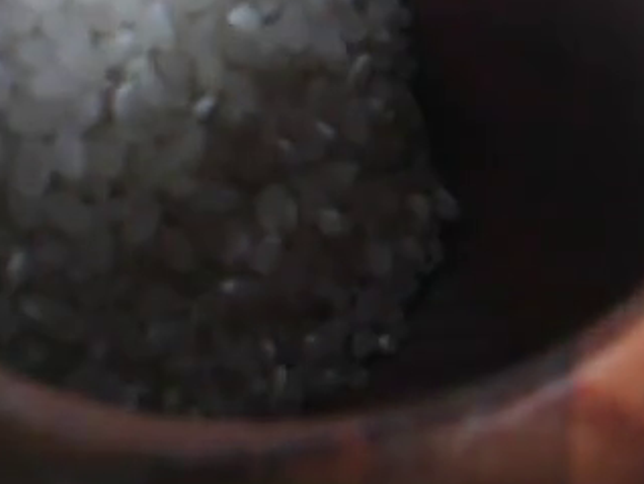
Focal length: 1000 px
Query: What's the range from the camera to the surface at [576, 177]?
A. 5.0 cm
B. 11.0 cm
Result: B
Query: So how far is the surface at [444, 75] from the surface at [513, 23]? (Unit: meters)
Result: 0.012 m
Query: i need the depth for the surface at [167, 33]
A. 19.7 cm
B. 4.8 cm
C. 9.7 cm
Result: C
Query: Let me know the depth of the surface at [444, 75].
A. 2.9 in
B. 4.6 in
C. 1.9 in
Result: B
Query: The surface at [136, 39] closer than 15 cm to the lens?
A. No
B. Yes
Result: B
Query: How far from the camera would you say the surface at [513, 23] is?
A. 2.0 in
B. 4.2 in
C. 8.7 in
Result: B
